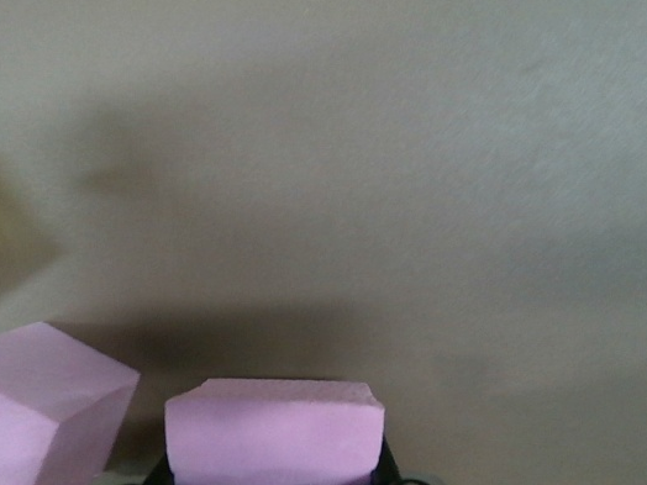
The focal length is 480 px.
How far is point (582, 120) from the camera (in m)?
0.192
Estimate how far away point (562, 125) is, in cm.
19.4
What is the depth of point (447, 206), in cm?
20.4
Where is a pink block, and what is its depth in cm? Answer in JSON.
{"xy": [273, 458], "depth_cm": 12.8}
